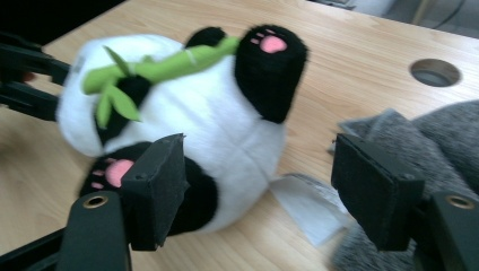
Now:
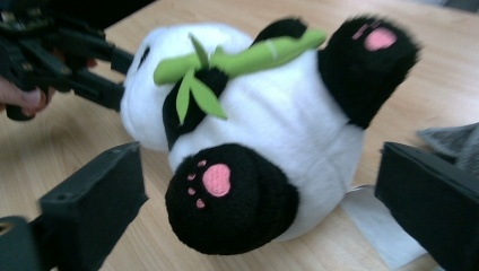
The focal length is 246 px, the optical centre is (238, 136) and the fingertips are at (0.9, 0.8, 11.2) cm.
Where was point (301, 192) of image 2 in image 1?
[219, 182]
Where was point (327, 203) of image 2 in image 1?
[250, 192]
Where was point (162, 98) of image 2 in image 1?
[93, 107]
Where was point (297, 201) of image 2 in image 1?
[216, 191]
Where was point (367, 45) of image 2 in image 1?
[262, 49]
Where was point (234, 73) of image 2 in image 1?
[156, 80]
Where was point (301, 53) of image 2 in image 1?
[219, 59]
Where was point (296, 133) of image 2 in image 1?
[211, 130]
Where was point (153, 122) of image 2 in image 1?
[89, 130]
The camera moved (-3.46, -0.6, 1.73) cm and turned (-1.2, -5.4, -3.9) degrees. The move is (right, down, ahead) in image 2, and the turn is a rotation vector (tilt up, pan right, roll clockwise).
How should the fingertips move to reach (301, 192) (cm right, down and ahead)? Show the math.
Match in image 1: (219, 182)
Lens distortion: small
Corrected for the turn = (219, 182) rotated by (1.2, 5.4, 3.9) degrees = (239, 176)
Disparity in x = 239 - 301 = -62 px
Pixels from centre = 239 - 238 = 1 px
Depth = (focal length * move right - pixels from centre * move ahead) / disparity = (246 * (-3.46) - 1 * 1.73) / (-62) = (-851.16 - 1.73) / (-62) = -852.89 / (-62) = 13.8 cm
Right of the camera = (x - centre x) * depth / focal length = (301 - 238) * 13.8 / 246 = 3.5 cm
Down from the camera = (y - centre y) * depth / focal length = (192 - 136) * 13.8 / 246 = 3.1 cm
From the fingertips = (right, down, depth) - fingertips = (3.5, 3.1, 13.8) - (0.9, 0.8, 11.2) = (2.6, 2.3, 2.6) cm
Between the fingers? no
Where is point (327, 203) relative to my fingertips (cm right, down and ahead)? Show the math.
Match in image 1: (250, 192)
Lens distortion: small
Corrected for the turn = (250, 192) rotated by (1.2, 5.4, 3.9) degrees = (270, 189)
Disparity in x = 270 - 327 = -57 px
Pixels from centre = 270 - 238 = 32 px
Depth = (focal length * move right - pixels from centre * move ahead) / disparity = (246 * (-3.46) - 32 * 1.73) / (-57) = (-851.16 - 55.36) / (-57) = -906.52 / (-57) = 15.9 cm
Right of the camera = (x - centre x) * depth / focal length = (327 - 238) * 15.9 / 246 = 5.8 cm
Down from the camera = (y - centre y) * depth / focal length = (203 - 136) * 15.9 / 246 = 4.3 cm
From the fingertips = (right, down, depth) - fingertips = (5.8, 4.3, 15.9) - (0.9, 0.8, 11.2) = (4.9, 3.5, 4.7) cm
Between the fingers? no
